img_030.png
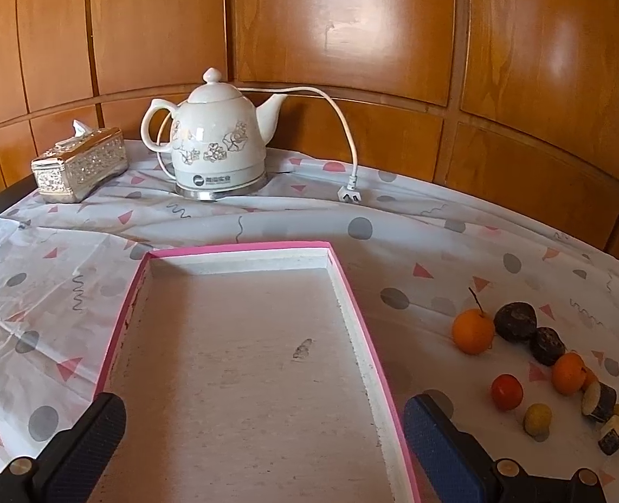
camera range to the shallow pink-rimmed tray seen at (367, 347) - 23 centimeters.
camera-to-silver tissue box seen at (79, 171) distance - 48 centimeters.
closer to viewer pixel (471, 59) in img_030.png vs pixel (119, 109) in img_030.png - Pixel (471, 59) in img_030.png.
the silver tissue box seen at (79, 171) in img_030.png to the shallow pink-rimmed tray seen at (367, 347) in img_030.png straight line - 55 centimeters.
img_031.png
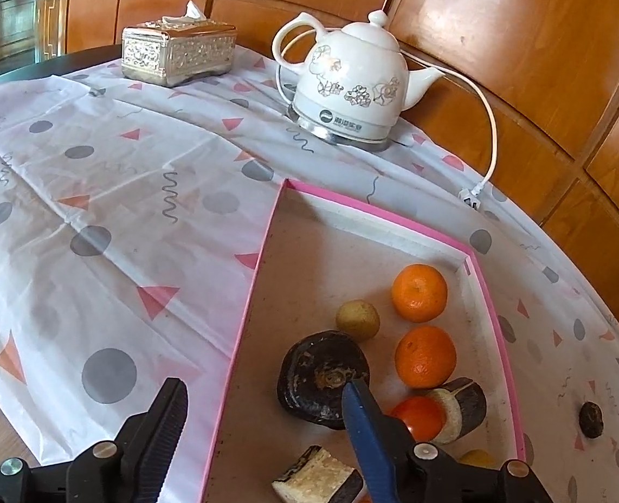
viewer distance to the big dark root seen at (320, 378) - 15 centimeters.
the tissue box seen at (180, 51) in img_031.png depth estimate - 41 centimeters.
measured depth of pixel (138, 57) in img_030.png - 55 centimeters.
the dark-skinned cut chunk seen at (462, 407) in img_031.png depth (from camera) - 15 centimeters.
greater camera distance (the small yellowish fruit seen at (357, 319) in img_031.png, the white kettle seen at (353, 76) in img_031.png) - The white kettle.
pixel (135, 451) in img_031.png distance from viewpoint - 6 centimeters.
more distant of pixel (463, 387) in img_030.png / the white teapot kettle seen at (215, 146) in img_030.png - The white teapot kettle seen at (215, 146) in img_030.png.
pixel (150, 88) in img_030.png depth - 59 centimeters.
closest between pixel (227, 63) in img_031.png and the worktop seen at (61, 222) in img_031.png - The worktop seen at (61, 222) in img_031.png.
